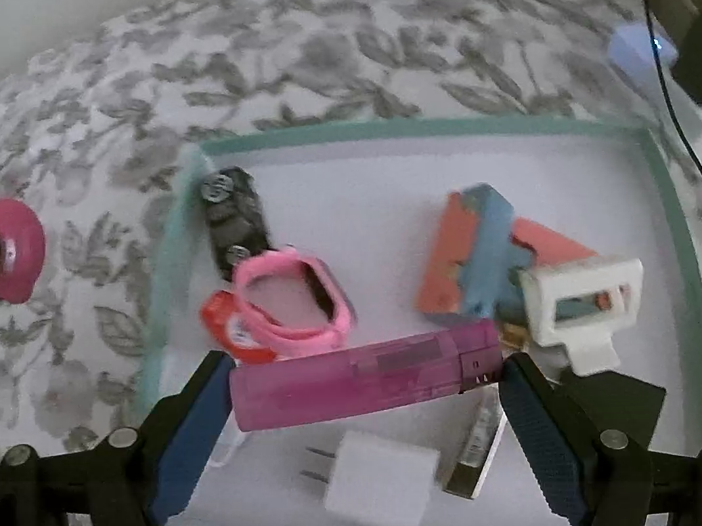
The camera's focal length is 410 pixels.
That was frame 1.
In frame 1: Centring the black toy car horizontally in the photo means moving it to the right.
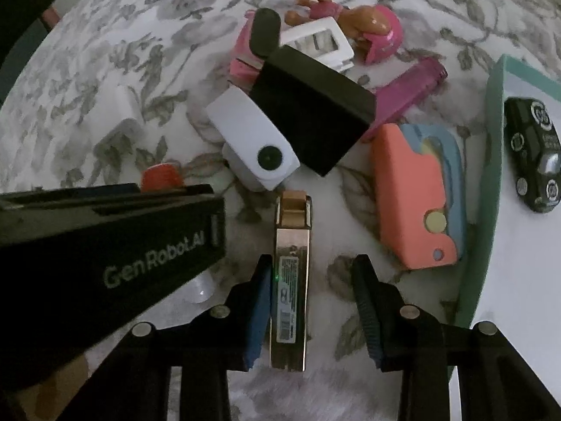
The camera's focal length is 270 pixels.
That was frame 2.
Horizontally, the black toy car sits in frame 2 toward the right.
